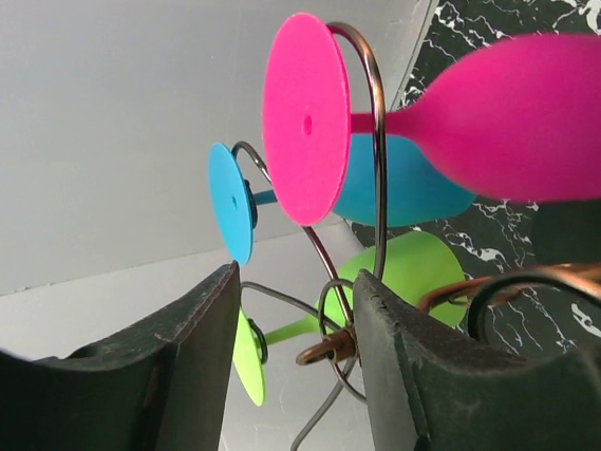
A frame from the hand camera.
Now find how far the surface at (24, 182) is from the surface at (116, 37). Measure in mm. about 202 mm
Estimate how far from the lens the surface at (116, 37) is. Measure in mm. about 416 mm
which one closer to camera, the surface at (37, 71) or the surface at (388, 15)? the surface at (37, 71)
